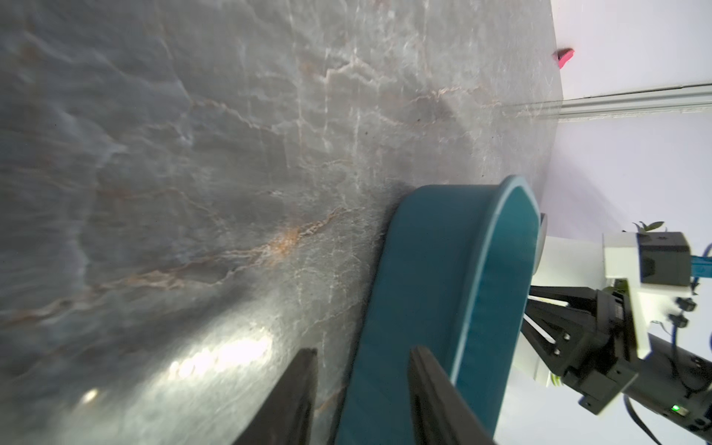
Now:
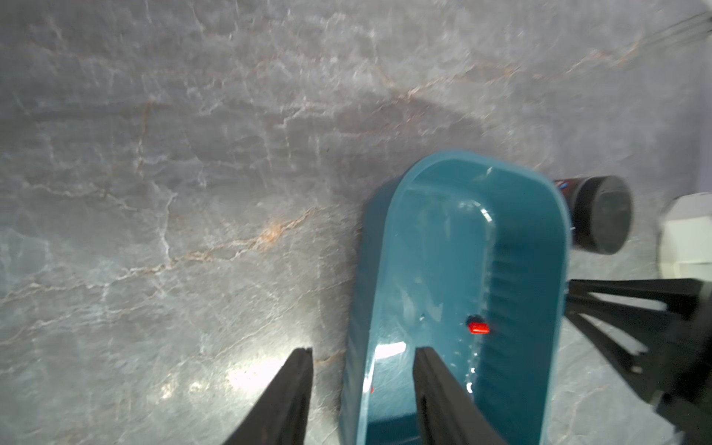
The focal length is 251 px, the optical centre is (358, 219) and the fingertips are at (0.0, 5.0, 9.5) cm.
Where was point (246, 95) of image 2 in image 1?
[284, 5]
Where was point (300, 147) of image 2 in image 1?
[339, 119]
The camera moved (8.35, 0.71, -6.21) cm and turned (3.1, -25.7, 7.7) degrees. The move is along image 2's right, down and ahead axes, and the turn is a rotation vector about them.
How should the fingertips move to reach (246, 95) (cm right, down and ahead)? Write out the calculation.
Same point in image 1: (284, 5)
Lens distortion: small
Corrected for the turn = (284, 5) rotated by (-3.1, 25.7, -7.7) degrees = (375, 40)
Disparity in x = 375 - 246 = 129 px
Pixels from centre = 375 - 358 = 17 px
Depth = (focal length * move right - pixels from centre * move ahead) / disparity = (251 * 8.35 - 17 * (-6.21)) / 129 = (2095.85 - (-105.57)) / 129 = 2201.42 / 129 = 17.1 cm
Right of the camera ~ -7.7 cm
Down from the camera ~ -8.0 cm
From the fingertips = (right, down, depth) - fingertips = (-7.7, -8.0, 17.1) - (0.0, 5.0, 9.5) = (-7.7, -13.0, 7.6) cm
If I closed now, would that point be between the fingertips? no
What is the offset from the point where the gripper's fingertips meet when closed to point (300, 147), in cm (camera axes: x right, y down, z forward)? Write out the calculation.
Same point in image 1: (339, 119)
Lens distortion: small
Corrected for the turn = (339, 119) rotated by (-3.1, 25.7, -7.7) degrees = (442, 125)
Disparity in x = 442 - 300 = 142 px
Pixels from centre = 442 - 358 = 84 px
Depth = (focal length * move right - pixels from centre * move ahead) / disparity = (251 * 8.35 - 84 * (-6.21)) / 142 = (2095.85 - (-521.64)) / 142 = 2617.49 / 142 = 18.4 cm
Right of the camera ~ -4.3 cm
Down from the camera ~ -5.0 cm
From the fingertips = (right, down, depth) - fingertips = (-4.3, -5.0, 18.4) - (0.0, 5.0, 9.5) = (-4.3, -10.0, 8.9) cm
If I closed now, would that point be between the fingertips? no
